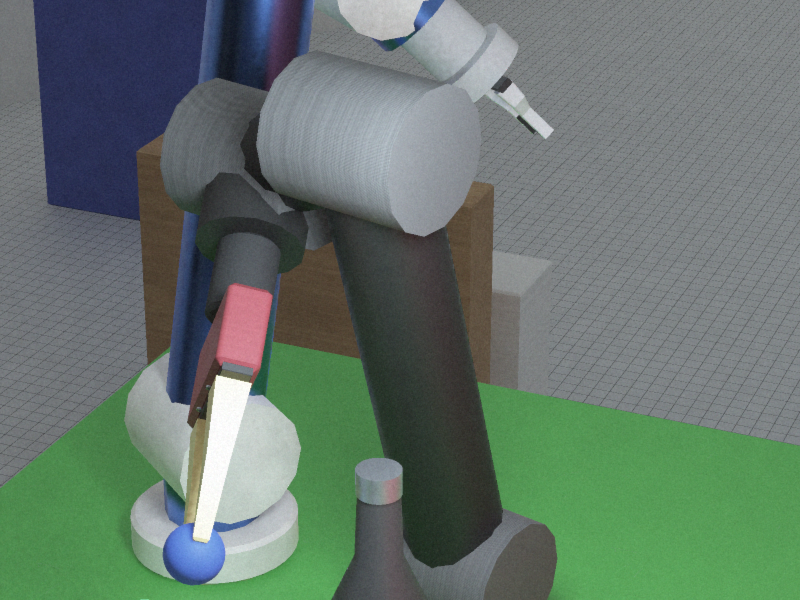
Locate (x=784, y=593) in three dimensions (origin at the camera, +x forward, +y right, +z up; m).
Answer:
(1.778, 0.318, -0.243)

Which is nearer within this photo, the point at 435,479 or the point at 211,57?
the point at 435,479

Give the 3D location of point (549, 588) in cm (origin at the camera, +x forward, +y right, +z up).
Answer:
(165.2, 11.5, -22.2)

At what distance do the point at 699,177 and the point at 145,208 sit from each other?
1495 mm

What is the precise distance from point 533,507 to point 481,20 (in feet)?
11.037

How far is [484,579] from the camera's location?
1574 millimetres

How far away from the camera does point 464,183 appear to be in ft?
4.620

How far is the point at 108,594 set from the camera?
69.83 inches

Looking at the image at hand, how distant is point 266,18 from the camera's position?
5.368 feet

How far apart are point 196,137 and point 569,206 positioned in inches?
104.35

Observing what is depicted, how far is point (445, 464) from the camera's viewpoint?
153.1 centimetres

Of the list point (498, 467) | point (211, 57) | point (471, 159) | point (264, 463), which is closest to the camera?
point (471, 159)

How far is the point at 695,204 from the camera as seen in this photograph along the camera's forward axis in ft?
13.497

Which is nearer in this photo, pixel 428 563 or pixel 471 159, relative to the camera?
pixel 471 159

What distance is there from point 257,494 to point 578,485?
0.322 m

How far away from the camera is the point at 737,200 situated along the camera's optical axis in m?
4.133

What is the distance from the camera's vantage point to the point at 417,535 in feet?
5.200

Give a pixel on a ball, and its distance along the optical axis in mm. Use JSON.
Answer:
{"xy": [193, 556], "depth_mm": 1351}
